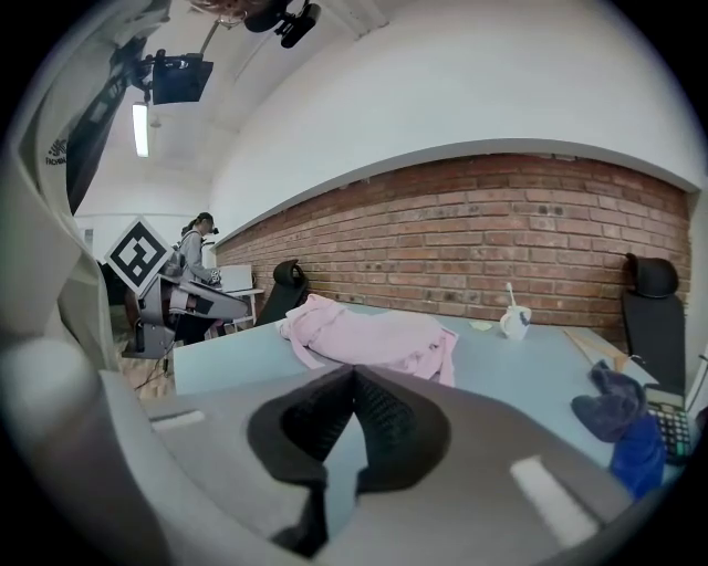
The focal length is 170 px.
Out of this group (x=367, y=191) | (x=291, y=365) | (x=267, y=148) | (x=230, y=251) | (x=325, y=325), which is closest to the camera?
(x=291, y=365)

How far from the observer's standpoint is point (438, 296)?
2.232ft

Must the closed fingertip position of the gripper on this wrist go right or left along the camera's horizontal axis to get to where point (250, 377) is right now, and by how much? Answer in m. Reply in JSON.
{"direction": "left", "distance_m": 0.217}

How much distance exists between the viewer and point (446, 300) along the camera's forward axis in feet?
2.174

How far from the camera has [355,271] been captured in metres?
0.914

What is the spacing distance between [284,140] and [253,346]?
4.585 feet

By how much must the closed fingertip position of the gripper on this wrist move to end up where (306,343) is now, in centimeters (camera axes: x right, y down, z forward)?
(-12.2, 10.4, 30.5)

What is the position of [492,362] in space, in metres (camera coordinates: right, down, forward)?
(0.318, 0.185, 0.306)

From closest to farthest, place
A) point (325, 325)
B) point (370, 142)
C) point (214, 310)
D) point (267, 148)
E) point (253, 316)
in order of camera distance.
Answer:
1. point (214, 310)
2. point (325, 325)
3. point (370, 142)
4. point (267, 148)
5. point (253, 316)

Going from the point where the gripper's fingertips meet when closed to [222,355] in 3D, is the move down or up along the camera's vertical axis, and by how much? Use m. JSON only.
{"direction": "down", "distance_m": 0.143}

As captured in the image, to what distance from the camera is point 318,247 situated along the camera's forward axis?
106.2 centimetres

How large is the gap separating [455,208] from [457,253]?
7.54 inches

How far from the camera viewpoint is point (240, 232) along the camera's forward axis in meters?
1.831

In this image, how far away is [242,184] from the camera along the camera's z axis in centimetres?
144.2

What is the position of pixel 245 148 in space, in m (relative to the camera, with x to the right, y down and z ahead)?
(-1.313, -1.585, 1.430)

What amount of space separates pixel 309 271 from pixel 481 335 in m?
1.031

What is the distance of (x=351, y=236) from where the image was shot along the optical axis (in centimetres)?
90.8

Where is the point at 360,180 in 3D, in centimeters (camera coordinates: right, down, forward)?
(1.9, -56.7, 84.0)

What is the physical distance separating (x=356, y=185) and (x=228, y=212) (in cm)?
192.1

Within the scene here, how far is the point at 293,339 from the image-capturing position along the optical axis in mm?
407

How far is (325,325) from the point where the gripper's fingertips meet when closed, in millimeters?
357

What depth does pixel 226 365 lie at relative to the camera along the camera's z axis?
31.9 centimetres

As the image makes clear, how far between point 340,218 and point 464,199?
25.65 inches

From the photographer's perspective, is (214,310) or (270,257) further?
(270,257)

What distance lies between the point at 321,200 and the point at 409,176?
580 mm

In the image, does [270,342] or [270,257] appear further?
[270,257]

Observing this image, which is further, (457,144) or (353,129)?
(353,129)
